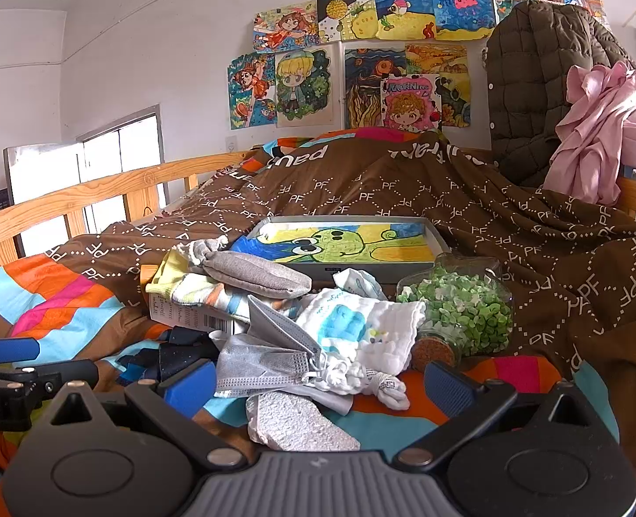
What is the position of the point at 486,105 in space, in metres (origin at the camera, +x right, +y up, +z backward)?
(0.669, 0.627, -1.081)

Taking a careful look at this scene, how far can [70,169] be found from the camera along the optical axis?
172.7cm

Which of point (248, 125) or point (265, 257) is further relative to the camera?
point (248, 125)

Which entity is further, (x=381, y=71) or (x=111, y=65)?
(x=111, y=65)

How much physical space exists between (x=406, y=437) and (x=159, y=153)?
1.853m

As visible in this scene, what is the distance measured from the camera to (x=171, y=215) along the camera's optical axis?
76.5cm

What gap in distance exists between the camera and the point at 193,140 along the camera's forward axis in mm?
1527

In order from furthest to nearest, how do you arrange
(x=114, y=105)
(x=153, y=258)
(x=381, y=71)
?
(x=114, y=105) > (x=381, y=71) > (x=153, y=258)

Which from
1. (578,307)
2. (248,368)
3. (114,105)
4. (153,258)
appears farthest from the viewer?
(114,105)

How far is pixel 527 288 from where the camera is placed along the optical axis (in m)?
0.364

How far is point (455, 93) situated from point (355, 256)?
982 millimetres

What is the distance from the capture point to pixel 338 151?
35.61 inches

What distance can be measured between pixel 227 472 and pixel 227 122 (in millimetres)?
1612

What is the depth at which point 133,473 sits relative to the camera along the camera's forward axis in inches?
1.67

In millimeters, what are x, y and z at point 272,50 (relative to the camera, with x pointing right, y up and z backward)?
(-207, 948, -1247)

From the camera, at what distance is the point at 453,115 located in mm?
1137

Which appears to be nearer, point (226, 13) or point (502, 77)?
point (502, 77)

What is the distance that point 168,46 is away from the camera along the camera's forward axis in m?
1.378

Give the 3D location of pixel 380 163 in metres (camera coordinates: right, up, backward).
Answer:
(0.159, 0.248, -0.807)

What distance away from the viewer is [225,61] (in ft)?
4.376

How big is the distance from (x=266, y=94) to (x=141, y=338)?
1315 mm

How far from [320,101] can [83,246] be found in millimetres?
1142

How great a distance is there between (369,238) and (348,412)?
1.460ft
